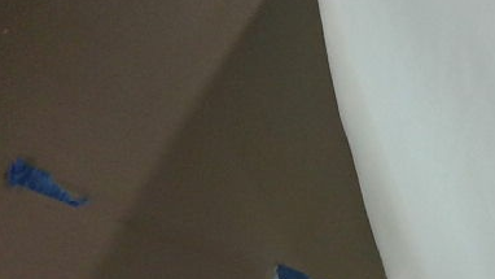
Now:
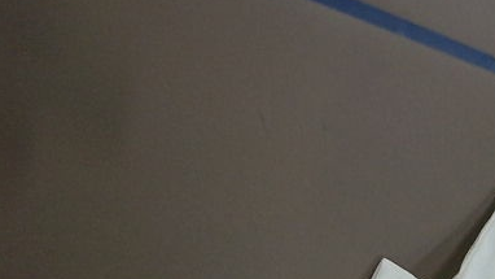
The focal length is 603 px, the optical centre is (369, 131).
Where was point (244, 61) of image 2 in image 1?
out of view
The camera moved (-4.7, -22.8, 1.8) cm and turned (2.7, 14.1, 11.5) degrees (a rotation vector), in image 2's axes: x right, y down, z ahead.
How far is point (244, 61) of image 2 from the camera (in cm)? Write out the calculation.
Same point in image 1: out of view, so can't triangulate
Estimated depth ≈ 28.8 cm
